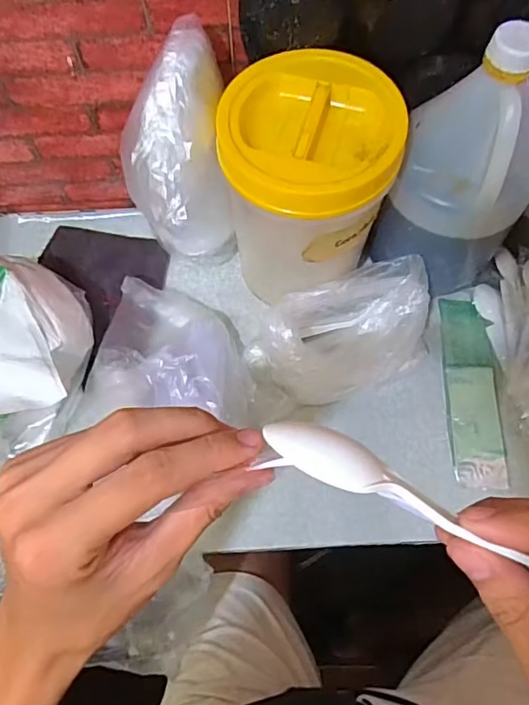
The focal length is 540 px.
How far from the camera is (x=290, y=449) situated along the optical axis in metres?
0.19

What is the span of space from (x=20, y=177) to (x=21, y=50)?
0.18m

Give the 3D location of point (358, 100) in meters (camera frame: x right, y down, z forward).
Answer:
(0.085, -0.227, 0.489)

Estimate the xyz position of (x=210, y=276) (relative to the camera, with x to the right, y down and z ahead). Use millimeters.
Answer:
(-67, -95, 677)

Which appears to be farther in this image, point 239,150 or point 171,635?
point 171,635

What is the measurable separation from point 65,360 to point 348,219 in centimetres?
32.8

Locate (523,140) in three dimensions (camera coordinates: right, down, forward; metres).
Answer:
(0.229, -0.188, 0.481)

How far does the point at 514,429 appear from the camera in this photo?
1.922ft

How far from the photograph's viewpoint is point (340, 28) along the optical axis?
19.38 inches

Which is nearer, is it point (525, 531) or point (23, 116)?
point (525, 531)

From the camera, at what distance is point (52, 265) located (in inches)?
26.31

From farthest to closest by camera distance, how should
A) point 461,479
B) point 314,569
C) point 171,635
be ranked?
point 314,569 → point 461,479 → point 171,635

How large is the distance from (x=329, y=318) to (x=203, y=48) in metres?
0.29

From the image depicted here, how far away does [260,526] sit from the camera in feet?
1.81

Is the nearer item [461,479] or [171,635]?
[171,635]

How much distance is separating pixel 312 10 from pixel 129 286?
0.34 m

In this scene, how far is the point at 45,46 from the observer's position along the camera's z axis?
1.682ft

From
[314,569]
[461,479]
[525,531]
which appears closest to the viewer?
[525,531]

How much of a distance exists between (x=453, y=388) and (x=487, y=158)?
0.828 ft

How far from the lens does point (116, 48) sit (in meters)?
0.52

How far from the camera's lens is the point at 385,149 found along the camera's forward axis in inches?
18.02

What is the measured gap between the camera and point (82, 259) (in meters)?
0.67

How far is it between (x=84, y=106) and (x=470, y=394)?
523mm
